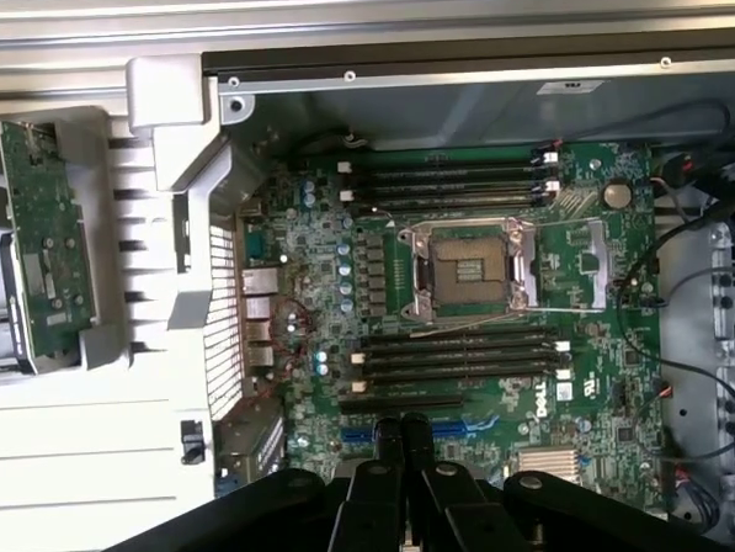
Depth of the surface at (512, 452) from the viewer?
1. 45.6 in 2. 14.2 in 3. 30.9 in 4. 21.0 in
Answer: 2
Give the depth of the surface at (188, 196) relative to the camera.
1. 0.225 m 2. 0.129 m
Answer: 1
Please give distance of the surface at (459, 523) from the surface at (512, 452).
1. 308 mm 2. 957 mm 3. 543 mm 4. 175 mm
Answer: 1
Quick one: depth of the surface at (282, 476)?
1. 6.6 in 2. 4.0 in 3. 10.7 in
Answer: 2
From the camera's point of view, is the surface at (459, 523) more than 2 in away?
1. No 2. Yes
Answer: 2
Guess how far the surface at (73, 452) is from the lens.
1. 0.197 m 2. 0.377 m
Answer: 2
